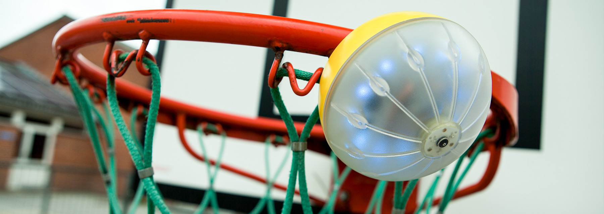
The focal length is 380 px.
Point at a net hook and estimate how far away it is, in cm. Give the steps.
Position in the image: (144, 52)
Edge pixels: (142, 74), (145, 30)
Size in pixels = √((145 - 142)² + (74 - 30)²) = 44 px
Real size ≈ 3.3 cm
Depth = focal length · real size / size in pixels = 380 · 3.3 / 44 = 28.5 cm
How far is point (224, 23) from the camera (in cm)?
27.1
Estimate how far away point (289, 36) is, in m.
0.267
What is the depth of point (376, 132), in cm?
22.0
